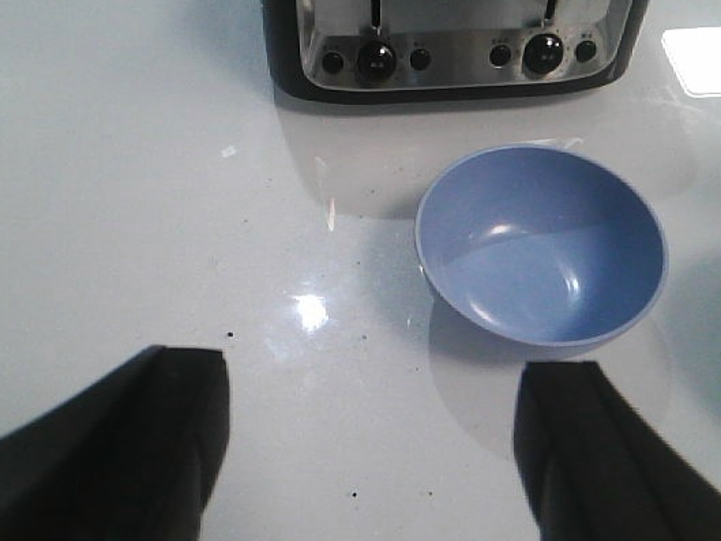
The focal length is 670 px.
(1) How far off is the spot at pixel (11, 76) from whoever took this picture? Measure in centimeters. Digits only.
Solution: 52.5
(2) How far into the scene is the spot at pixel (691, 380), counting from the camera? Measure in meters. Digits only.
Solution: 0.370
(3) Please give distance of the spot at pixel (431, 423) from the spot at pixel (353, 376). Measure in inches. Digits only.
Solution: 2.0
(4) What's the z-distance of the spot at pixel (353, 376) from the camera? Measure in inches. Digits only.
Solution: 14.8
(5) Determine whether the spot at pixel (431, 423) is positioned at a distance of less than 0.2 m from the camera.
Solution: no
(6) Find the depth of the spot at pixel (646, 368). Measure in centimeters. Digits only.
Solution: 37.6
